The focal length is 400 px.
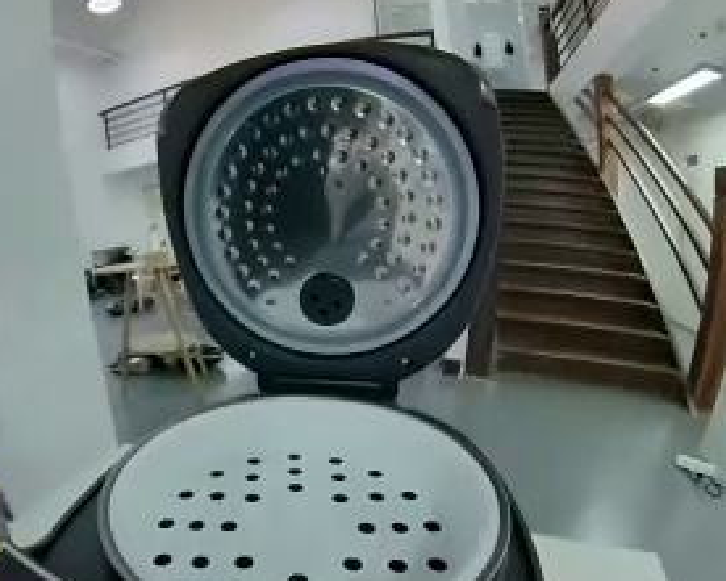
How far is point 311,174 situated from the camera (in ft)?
1.08

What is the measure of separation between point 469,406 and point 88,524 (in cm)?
201.9

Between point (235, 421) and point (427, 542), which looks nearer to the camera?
point (427, 542)

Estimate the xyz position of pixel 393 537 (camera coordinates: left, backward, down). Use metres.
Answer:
(-0.028, -0.226, 0.149)

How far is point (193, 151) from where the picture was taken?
1.013 feet

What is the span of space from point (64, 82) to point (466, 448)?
831.1 centimetres

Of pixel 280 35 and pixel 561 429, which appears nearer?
pixel 561 429

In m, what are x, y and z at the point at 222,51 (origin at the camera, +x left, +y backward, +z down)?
(2.011, -6.338, -4.152)

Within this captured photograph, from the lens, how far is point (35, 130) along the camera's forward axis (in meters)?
0.61

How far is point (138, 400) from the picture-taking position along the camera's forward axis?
1813 millimetres

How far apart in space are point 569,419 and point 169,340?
2086 millimetres

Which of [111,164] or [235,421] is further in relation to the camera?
[111,164]

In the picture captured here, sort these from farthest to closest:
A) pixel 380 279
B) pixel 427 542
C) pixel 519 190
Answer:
1. pixel 519 190
2. pixel 380 279
3. pixel 427 542

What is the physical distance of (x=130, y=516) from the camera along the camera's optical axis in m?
0.18

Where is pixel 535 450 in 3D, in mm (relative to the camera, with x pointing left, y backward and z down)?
(-747, -1631, 611)

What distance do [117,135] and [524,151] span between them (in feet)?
21.36

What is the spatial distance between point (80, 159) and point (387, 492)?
7.94m

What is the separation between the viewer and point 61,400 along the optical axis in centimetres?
64.9

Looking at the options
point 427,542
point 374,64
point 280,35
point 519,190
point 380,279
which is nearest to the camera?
point 427,542

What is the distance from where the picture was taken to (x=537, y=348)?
2.53 meters

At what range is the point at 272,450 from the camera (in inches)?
12.14

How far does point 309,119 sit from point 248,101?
48 millimetres

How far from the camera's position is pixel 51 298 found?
25.21 inches
